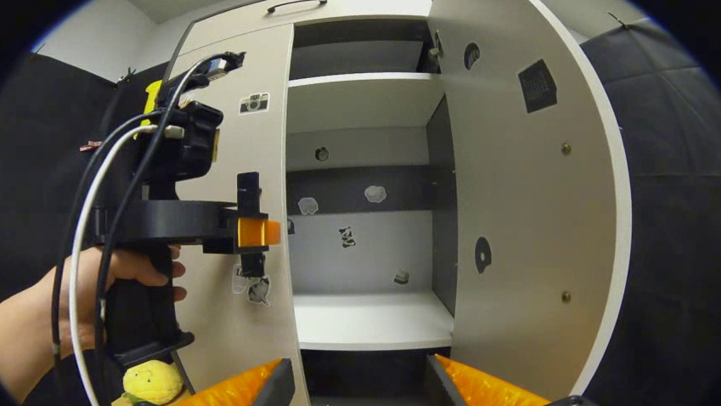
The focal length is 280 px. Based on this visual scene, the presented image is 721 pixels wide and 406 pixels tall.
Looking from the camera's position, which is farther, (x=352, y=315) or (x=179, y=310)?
(x=352, y=315)

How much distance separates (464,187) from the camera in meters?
0.322

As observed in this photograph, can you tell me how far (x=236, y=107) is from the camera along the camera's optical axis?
339mm

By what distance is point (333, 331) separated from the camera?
1.281 ft

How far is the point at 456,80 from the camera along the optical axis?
312 mm

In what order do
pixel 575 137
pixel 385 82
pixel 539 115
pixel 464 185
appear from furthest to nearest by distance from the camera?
1. pixel 385 82
2. pixel 464 185
3. pixel 539 115
4. pixel 575 137

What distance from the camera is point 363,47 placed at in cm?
50.9

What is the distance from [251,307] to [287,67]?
15.21 inches

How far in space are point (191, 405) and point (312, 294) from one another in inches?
22.06

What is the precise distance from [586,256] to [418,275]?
532mm

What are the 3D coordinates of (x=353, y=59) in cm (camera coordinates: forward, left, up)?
(56.2, 1.5, 39.0)

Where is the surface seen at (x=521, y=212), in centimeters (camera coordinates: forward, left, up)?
(18.5, -12.4, -0.4)

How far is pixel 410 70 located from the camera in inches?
24.35

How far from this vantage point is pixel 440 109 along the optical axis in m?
0.486

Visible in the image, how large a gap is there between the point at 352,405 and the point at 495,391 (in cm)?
45.9

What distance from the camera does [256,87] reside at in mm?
339

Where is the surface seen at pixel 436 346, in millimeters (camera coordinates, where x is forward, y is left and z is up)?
(340, -115, -237)

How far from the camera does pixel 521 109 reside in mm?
170

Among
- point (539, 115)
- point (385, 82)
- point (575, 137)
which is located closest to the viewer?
point (575, 137)

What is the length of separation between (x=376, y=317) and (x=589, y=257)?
1.354ft

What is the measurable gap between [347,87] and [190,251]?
1.252 ft

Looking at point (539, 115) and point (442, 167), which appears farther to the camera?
point (442, 167)

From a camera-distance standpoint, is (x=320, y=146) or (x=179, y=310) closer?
(x=179, y=310)
